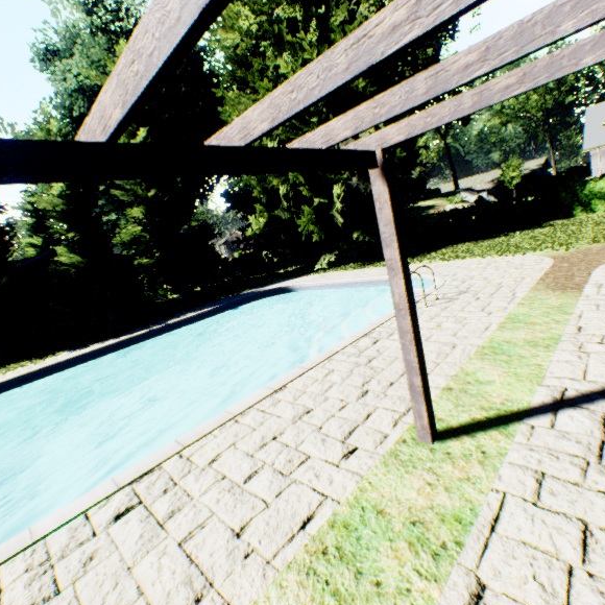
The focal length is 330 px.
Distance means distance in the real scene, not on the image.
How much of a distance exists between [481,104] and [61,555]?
210 inches

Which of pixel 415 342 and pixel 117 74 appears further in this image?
pixel 415 342

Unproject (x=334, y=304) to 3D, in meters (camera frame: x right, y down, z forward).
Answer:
(1.52, 0.06, 16.39)

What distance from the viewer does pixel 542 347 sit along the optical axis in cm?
521

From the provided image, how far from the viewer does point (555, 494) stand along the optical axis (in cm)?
277

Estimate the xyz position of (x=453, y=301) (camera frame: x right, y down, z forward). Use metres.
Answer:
(3.76, -0.02, 8.51)

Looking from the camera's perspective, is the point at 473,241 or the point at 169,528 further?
the point at 473,241

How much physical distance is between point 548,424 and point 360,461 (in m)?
1.96

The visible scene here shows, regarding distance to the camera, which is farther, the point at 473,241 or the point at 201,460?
the point at 473,241

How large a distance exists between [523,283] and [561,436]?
21.5ft

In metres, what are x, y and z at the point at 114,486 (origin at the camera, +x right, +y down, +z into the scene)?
(-2.24, 2.18, 3.96)

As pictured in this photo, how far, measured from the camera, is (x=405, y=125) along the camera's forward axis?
2.89 m

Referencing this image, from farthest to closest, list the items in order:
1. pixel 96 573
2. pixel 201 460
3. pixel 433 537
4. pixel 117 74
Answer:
pixel 201 460 > pixel 96 573 > pixel 433 537 > pixel 117 74

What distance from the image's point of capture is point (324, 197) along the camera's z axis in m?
19.1

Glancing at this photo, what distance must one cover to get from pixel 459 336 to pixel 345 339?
2.23m

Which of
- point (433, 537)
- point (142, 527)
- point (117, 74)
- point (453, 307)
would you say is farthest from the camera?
point (453, 307)

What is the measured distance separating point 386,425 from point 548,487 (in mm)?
1609

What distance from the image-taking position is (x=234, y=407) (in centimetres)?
531

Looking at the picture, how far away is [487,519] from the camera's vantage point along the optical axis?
2.68 m

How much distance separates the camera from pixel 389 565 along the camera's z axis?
2.49 meters

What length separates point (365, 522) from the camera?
2.88 metres

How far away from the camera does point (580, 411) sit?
12.0 ft

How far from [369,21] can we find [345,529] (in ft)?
11.1
